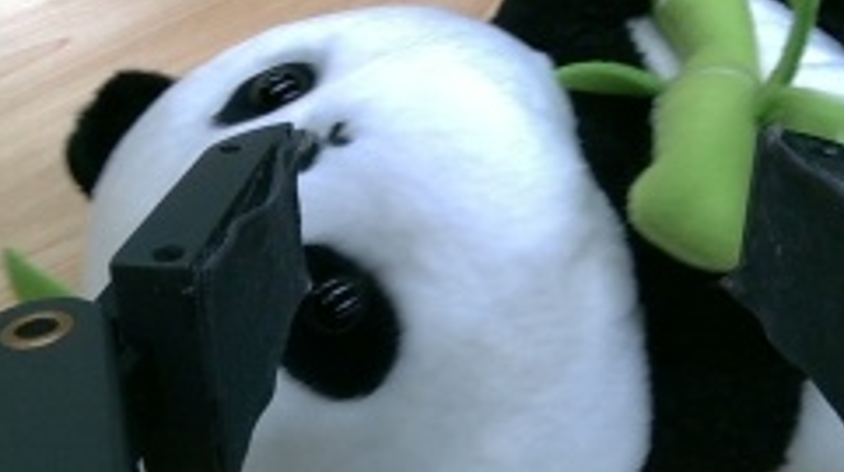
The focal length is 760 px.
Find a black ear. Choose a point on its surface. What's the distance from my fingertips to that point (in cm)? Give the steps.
Where the fingertips would meet: pixel (516, 181), depth ≈ 11.2 cm
Black ear: pixel (131, 89), depth ≈ 18.0 cm
Ahead = object depth − fingertip depth = 18.0 − 11.2 = 6.8 cm
Right of the fingertips ≈ -8.5 cm
Down from the fingertips ≈ -2.1 cm
Distance = √(ahead² + right² + down²) = √(6.8² + (-8.5)² + (-2.1)²) = 11.1 cm
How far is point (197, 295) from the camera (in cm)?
6.9
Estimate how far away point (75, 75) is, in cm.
25.5
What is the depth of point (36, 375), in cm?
6.1
